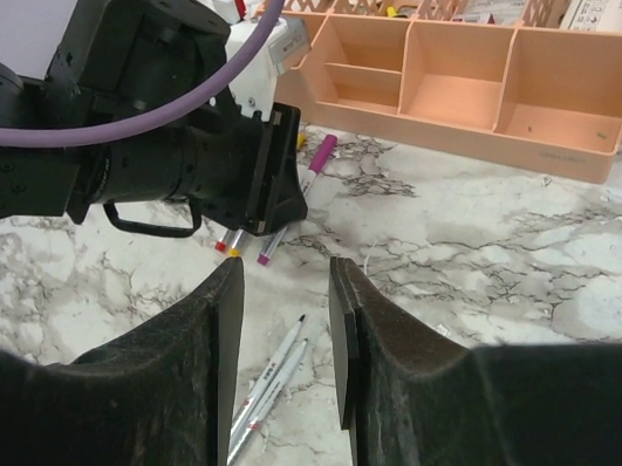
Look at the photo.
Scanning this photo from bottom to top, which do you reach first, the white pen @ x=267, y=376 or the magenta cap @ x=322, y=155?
the white pen
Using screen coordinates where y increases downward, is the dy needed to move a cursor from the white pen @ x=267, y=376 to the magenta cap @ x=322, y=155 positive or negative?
negative
